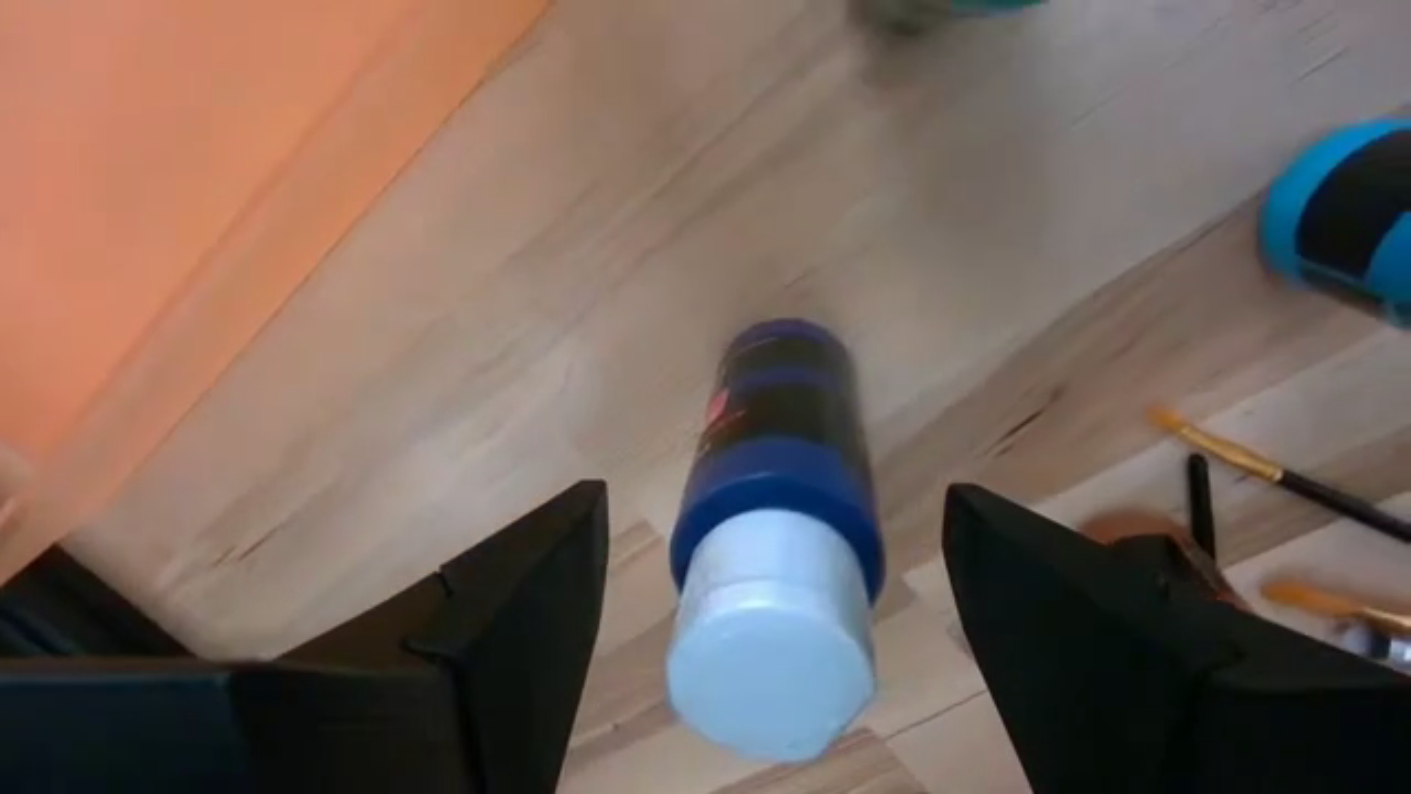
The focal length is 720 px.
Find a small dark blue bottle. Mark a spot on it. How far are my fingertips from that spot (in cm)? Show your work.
Where the fingertips would meet: at (776, 527), depth ≈ 11.0 cm
Small dark blue bottle: at (766, 530), depth ≈ 9.6 cm
Forward = object depth − fingertip depth = 9.6 − 11.0 = -1.4 cm
Right of the fingertips ≈ -0.3 cm
Down from the fingertips ≈ -0.2 cm
Distance = √(forward² + right² + down²) = √((-1.4)² + (-0.3)² + (-0.2)²) = 1.4 cm
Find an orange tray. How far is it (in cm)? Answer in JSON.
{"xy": [201, 179], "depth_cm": 17.2}
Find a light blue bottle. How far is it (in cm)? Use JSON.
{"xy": [1339, 210], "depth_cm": 13.0}
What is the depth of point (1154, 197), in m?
0.148
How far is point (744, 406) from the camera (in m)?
0.126
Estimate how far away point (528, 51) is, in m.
0.151
